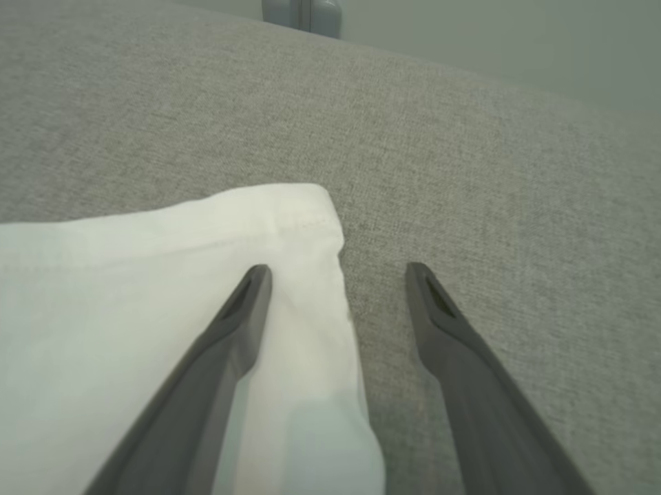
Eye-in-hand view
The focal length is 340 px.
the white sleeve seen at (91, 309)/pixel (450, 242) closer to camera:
The white sleeve seen at (91, 309).
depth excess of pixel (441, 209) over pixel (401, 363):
29 mm.
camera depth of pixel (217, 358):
72 mm.
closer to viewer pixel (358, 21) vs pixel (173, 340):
Pixel (173, 340).
